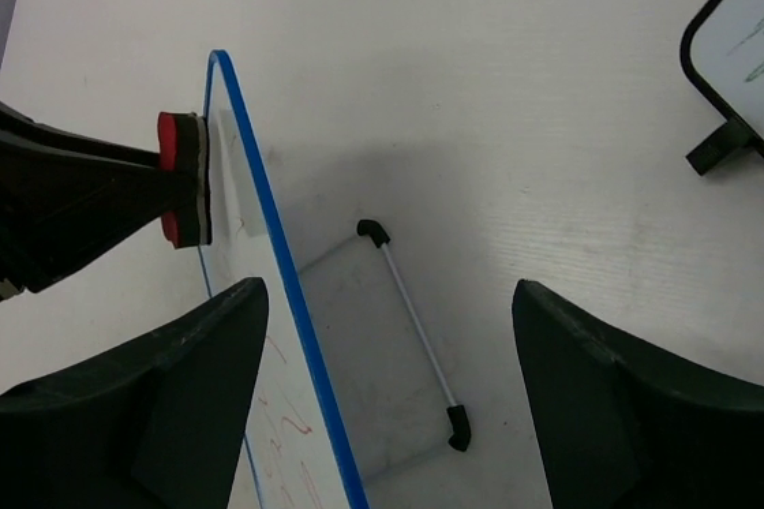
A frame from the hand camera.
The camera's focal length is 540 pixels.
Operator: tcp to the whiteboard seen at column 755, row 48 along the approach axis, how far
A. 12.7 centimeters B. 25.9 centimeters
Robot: A
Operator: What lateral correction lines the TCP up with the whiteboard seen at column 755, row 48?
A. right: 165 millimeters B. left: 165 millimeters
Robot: A
